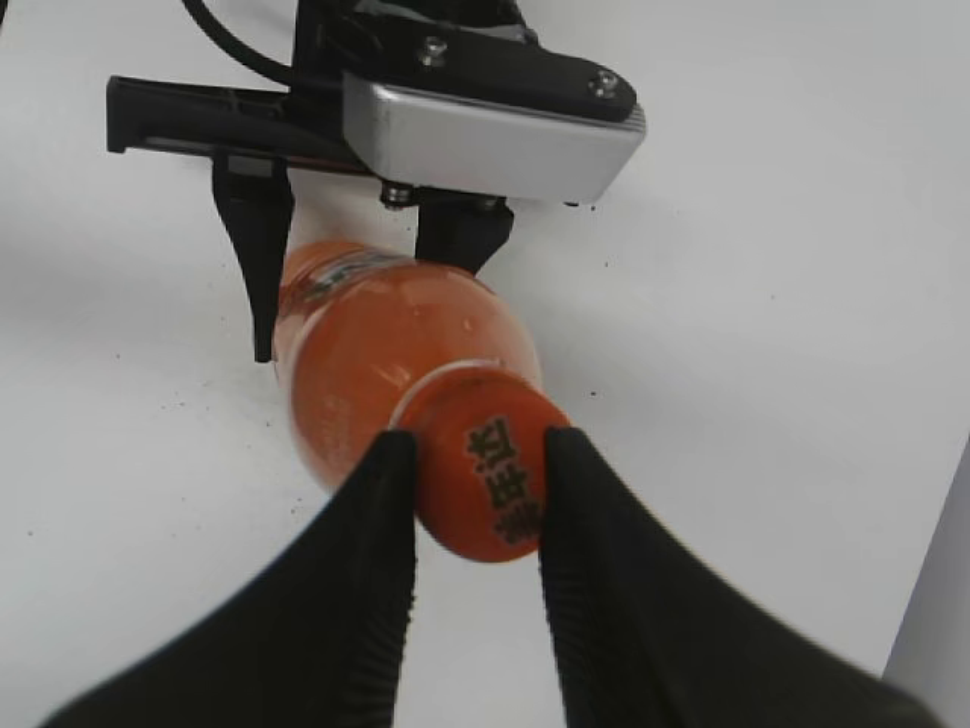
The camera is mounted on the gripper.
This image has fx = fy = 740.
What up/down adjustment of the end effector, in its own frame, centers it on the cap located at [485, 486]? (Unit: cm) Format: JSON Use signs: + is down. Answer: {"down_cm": -0.4}
